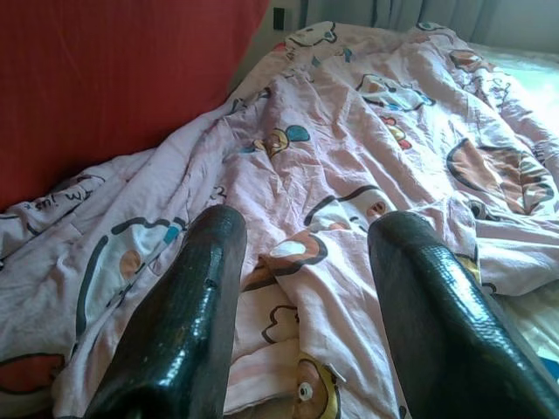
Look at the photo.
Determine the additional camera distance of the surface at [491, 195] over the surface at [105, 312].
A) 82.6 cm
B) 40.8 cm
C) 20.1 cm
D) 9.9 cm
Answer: C)
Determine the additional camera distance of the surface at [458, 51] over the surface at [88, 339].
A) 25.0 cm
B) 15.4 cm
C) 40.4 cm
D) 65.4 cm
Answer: D)
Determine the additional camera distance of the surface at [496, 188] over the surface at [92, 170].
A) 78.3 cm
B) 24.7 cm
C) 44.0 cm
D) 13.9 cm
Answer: D)
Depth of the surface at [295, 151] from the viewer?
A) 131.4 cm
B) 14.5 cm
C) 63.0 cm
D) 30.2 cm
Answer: C)
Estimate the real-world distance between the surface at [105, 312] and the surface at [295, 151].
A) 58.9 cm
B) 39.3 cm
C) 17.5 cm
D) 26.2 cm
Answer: B)
